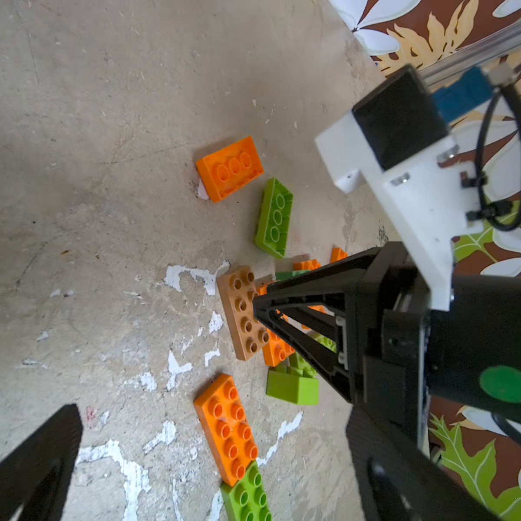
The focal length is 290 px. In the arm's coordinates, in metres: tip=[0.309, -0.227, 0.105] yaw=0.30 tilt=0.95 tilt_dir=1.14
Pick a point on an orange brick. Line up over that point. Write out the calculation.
Orange brick: at (218, 406)
Going straight down, the gripper lands at: (105, 378)
Gap right in the picture: about 0.077 m
Gap up in the picture: about -0.026 m
Picture right, in the arm's axes = (cos(yaw), sin(yaw)) = (cos(0.30), sin(0.30)) = (0.955, 0.296)
Picture up, in the arm's axes = (-sin(yaw), cos(yaw)) = (-0.296, 0.955)
Move = gap right * picture right + gap up * picture up = 0.077 * (0.955, 0.296) + (-0.026) * (-0.296, 0.955) = (0.081, -0.002) m
Goal = tip + move = (0.309, -0.227) + (0.081, -0.002) = (0.390, -0.229) m
Distance to move = sqrt(0.081^2 + (-0.002)^2) = 0.081 m
Lined up already (within 0.02 m)? 0.081 >= 0.02, so no
